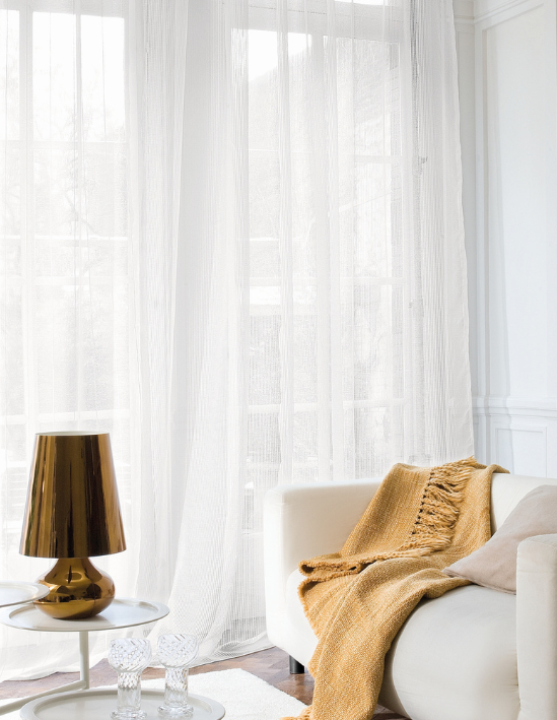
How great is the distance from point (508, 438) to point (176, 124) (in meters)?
1.80

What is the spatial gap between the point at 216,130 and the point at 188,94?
16 centimetres

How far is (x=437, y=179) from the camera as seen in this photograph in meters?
4.28

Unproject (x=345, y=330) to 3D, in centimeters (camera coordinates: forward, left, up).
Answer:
(412, -26, 11)

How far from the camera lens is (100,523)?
2159 millimetres

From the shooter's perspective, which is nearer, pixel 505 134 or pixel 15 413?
pixel 15 413

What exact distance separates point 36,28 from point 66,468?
2046 mm

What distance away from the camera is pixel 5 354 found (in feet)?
11.8

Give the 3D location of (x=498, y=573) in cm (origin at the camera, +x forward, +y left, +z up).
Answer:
(279, -57, -56)

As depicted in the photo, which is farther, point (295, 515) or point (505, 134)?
point (505, 134)

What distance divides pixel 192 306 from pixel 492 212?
4.46 feet

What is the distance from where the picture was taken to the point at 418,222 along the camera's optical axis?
4276mm

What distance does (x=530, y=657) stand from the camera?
2.27 m

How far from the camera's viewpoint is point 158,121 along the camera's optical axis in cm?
381

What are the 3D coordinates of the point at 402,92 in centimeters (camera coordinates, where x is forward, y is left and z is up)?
(424, -49, 106)

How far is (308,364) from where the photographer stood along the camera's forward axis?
4050mm

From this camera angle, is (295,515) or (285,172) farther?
(285,172)

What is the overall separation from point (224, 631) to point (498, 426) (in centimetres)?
140

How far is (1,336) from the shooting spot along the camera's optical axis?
3588 mm

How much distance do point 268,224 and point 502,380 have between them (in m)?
1.16

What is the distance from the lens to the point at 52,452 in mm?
2165
